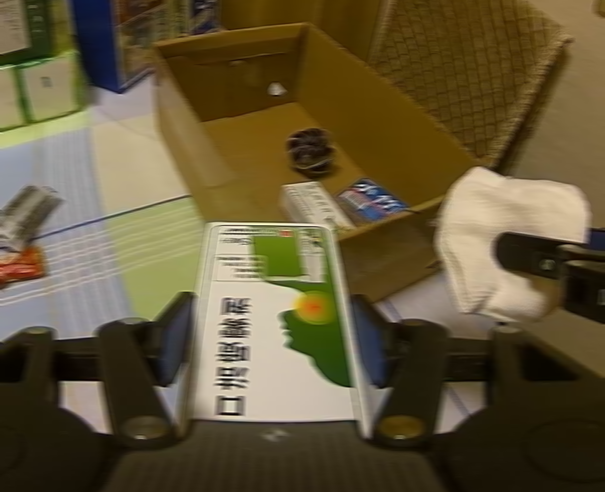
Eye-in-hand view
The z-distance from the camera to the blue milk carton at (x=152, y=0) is 542 mm.
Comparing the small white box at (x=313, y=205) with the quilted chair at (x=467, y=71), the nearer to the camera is the small white box.
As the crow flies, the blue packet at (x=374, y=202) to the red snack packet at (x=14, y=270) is 374 mm.
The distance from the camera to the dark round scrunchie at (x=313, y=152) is 496 mm.
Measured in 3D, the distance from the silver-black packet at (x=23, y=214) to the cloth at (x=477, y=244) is 420 mm.
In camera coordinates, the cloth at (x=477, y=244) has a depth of 218 mm.
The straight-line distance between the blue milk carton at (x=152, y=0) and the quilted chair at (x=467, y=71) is 607 mm.
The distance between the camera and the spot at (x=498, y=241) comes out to 210 mm.
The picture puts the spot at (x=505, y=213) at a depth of 211 mm.
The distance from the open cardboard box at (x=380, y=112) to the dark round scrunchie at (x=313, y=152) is 91 mm.
